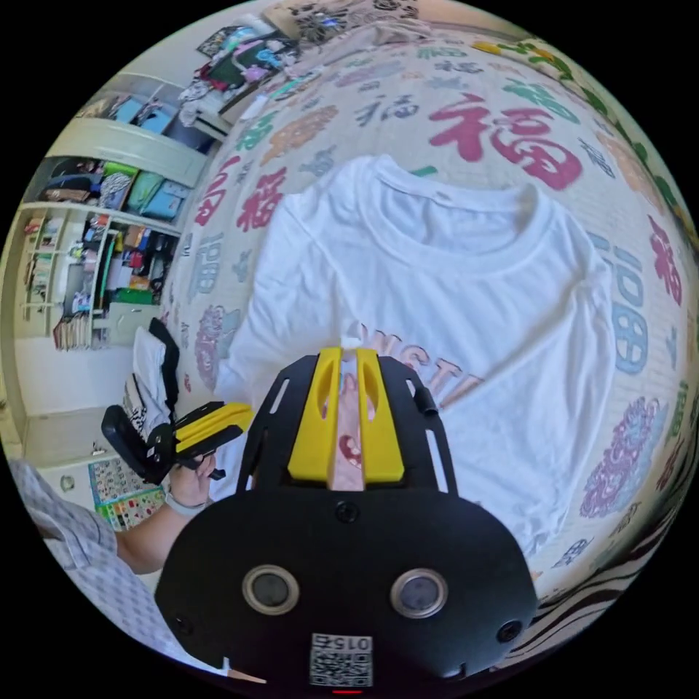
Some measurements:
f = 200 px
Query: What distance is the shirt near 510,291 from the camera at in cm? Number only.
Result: 12.9
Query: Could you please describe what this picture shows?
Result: A fisheye view from a black and yellow gripper shows a garment laid out on a bed-like surface covered in printed characters, with a person holding another gripper at the left and cluttered shelves behind.
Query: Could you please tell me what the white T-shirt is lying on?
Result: A cover patterned with Chinese characters
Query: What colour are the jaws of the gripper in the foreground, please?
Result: The gripper's jaws are yellow.
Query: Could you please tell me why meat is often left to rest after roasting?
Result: Resting lets the juices settle back into the meat, so less is lost when it is carved.
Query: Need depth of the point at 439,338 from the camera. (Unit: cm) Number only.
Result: 15.6
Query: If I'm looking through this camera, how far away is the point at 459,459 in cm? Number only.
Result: 15.0
